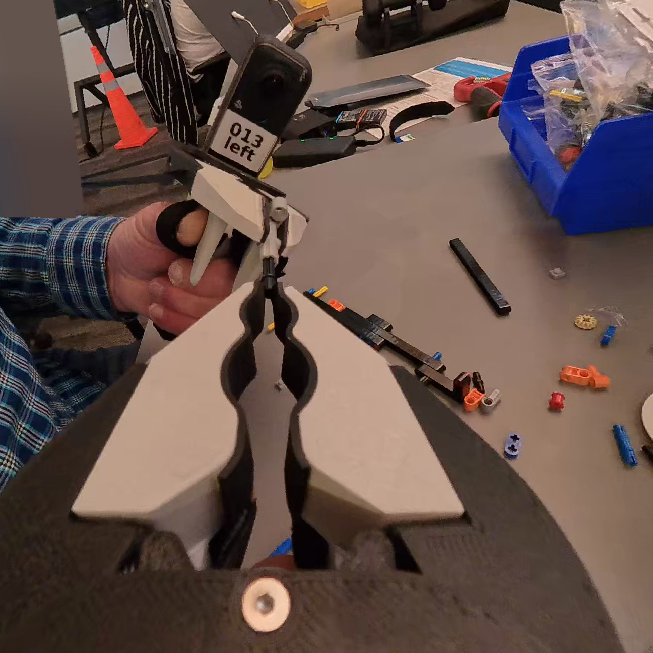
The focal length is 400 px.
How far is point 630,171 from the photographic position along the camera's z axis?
1.100 ft

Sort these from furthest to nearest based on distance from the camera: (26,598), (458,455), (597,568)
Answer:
(597,568)
(458,455)
(26,598)

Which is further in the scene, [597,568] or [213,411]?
[597,568]

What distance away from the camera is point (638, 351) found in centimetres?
29.8

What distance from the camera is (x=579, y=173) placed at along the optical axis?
1.104 feet

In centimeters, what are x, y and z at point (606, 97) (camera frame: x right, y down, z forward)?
(22.6, -18.9, 37.1)

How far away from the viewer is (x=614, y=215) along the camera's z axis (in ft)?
1.205

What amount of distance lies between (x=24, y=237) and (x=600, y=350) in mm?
441

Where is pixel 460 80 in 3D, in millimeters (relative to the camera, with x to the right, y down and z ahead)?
(211, -402, 699)

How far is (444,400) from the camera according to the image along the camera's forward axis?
0.958 ft

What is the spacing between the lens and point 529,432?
0.268 meters

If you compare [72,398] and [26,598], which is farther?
[72,398]

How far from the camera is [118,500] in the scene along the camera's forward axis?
61 millimetres

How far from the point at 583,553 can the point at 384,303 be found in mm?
213

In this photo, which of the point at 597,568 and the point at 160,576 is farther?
the point at 597,568

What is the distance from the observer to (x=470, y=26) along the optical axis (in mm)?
985

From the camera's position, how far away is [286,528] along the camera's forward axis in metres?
0.245

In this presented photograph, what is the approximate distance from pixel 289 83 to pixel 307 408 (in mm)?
247

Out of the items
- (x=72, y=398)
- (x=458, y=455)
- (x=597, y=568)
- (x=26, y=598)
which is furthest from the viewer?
(x=72, y=398)

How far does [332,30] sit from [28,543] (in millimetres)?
1579

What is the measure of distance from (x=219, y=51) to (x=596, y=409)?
6.549ft

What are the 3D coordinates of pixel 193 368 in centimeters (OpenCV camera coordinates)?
(-3.1, 1.0, 8.9)

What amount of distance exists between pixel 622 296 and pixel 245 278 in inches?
11.12
